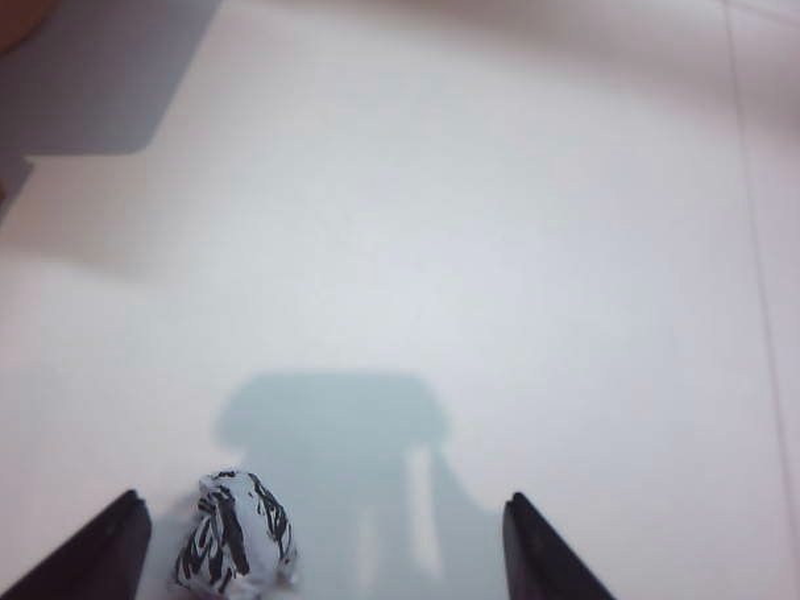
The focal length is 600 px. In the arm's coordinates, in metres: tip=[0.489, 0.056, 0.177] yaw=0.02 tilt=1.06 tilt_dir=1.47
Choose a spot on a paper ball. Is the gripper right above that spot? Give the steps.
Paper ball: at (235, 536)
Going straight down, the gripper lands at: (283, 561)
Gap right in the image ~ -0.016 m
Gap up in the image ~ 0.007 m
Image right, in the arm's axes = (cos(yaw), sin(yaw)) = (cos(0.02), sin(0.02)) = (1.000, 0.020)
Image up, in the arm's axes = (-sin(yaw), cos(yaw)) = (-0.020, 1.000)
Move = gap right * image right + gap up * image up = -0.016 * (1.000, 0.020) + 0.007 * (-0.020, 1.000) = (-0.016, 0.007) m
New position = tip + move = (0.489, 0.056) + (-0.016, 0.007) = (0.473, 0.063) m
Length of the move = sqrt((-0.016)**2 + 0.007**2) = 0.017 m
Lined up (within 0.02 m)? 0.017 < 0.02, so yes
